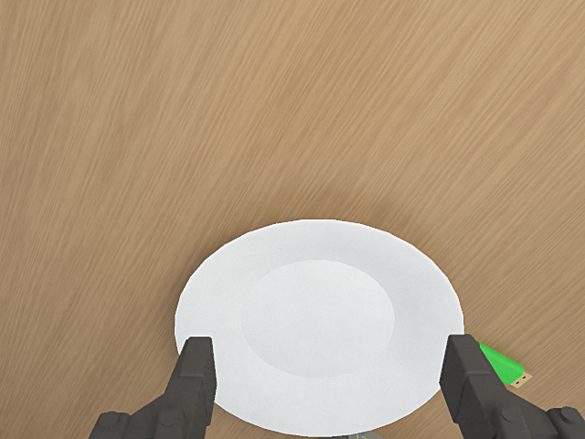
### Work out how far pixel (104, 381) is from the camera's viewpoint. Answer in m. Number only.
0.346

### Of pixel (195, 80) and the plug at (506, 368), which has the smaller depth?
pixel (195, 80)

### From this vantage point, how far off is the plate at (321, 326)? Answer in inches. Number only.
12.1

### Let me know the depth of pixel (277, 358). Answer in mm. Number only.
322

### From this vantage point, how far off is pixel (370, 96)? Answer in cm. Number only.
23.6

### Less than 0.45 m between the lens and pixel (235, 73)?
Yes

